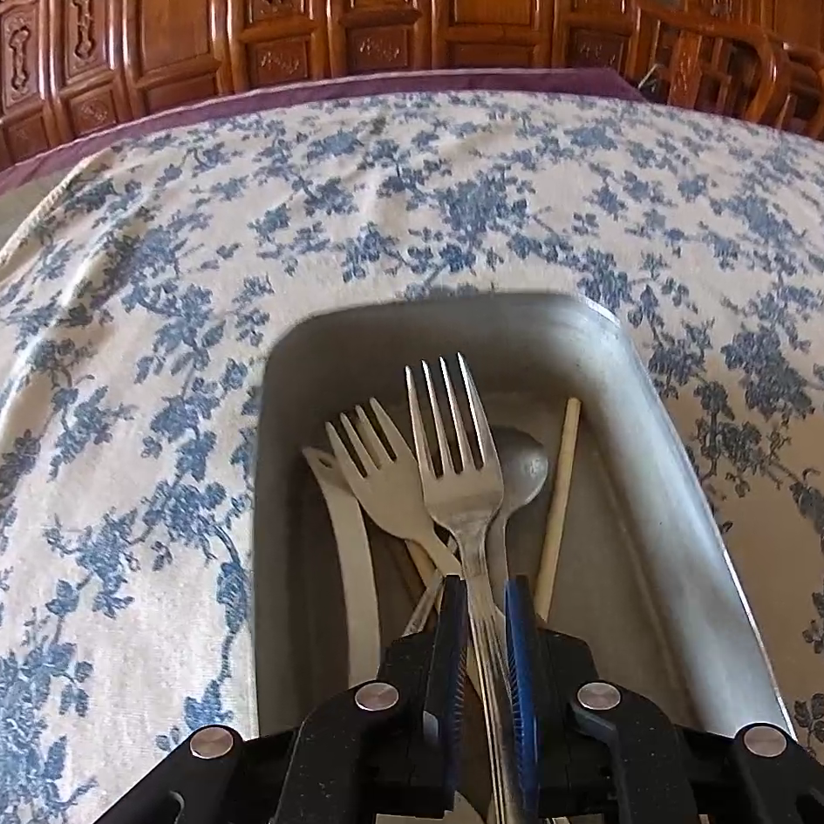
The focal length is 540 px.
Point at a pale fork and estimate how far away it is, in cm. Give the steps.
Location: (384, 485)
Opposite edges: (366, 510), (420, 483)
Span in the image = √((420 - 366)² + (510 - 483)²) = 60 px
Real span ≈ 2.1 cm
Distance from the camera = focal length · real span / span in the image = 540 · 2.1 / 60 = 18.9 cm
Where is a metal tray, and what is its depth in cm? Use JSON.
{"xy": [645, 575], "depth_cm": 18.3}
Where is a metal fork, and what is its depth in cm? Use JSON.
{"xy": [466, 493], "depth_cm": 17.3}
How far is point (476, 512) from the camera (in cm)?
17.1
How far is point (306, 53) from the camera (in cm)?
86.6
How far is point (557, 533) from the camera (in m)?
0.187
